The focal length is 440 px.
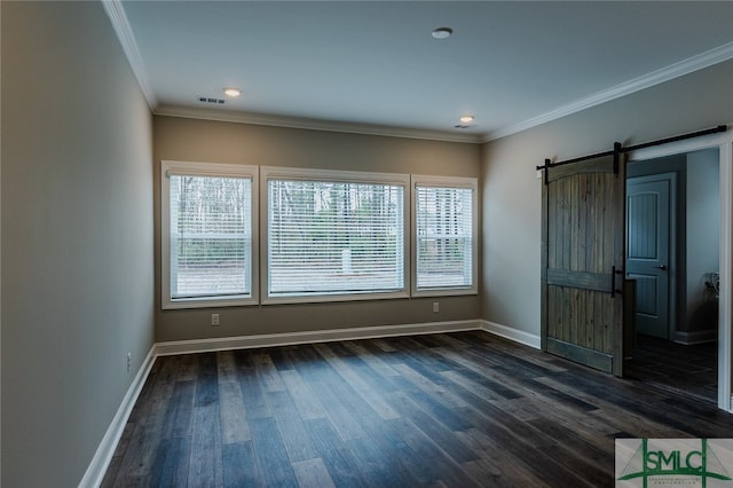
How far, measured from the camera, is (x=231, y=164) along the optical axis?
4.98 meters

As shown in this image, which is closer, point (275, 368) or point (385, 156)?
point (275, 368)

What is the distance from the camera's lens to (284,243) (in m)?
5.21

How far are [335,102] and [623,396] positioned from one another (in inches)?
149

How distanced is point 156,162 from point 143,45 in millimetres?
1697

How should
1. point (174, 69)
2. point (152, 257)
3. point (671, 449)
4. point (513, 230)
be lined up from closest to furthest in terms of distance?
point (671, 449), point (174, 69), point (152, 257), point (513, 230)

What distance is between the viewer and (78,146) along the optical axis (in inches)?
80.7

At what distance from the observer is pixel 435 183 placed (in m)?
5.90

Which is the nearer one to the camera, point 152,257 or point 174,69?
point 174,69

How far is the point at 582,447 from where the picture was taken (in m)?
2.68

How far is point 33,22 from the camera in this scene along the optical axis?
1539mm

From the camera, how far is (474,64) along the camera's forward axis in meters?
3.59

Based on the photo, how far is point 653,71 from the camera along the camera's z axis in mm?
3713

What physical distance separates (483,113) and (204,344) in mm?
4102

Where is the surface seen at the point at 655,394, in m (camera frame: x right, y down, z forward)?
(2.40, 1.25, 3.62)

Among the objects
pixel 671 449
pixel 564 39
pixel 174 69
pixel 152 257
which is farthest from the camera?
pixel 152 257

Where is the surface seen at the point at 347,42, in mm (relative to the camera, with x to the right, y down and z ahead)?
(-137, -1462, 3180)

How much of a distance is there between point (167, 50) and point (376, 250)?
3241 millimetres

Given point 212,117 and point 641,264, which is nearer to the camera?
point 212,117

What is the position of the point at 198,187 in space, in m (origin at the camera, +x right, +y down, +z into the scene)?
(-1.87, -0.63, 4.88)

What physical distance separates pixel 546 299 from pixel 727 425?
2.08 meters

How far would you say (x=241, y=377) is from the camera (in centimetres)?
401

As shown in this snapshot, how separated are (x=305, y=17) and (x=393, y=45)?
708 mm
